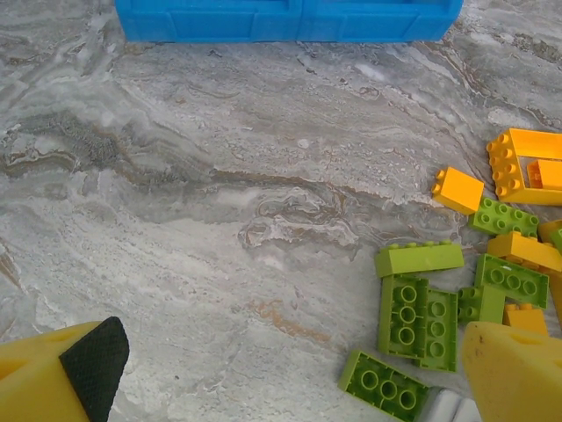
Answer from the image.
Seen from the camera, the bin located at 291,21 lies at a depth of 12 inches.
Comparing point 320,356 and point 484,70, the more distant object is point 484,70.
The estimated depth of point 38,272 from the camera is 10 inches.
Between point 52,373 and point 205,389, the object deeper in the scene is point 205,389.
The camera is separated from point 160,403 by 10 inches.
The distance separating the bin located at 291,21 and point 205,389 is roughly 12 inches.
